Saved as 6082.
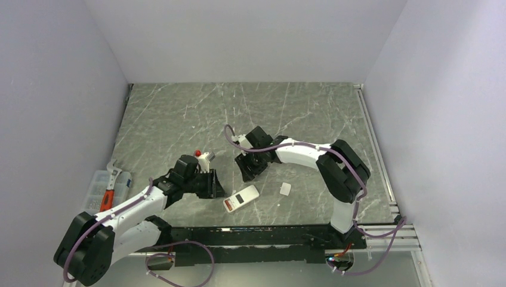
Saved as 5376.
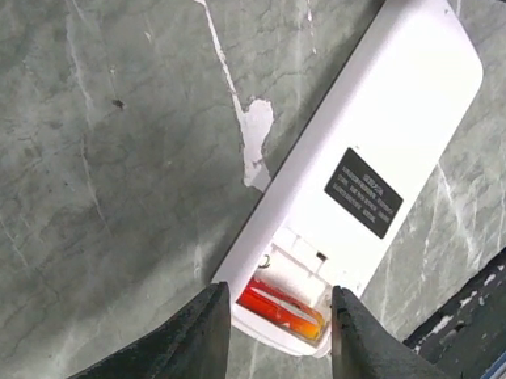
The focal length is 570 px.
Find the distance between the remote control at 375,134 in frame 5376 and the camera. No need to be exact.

190 mm.

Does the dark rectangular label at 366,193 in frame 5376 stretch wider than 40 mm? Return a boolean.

False

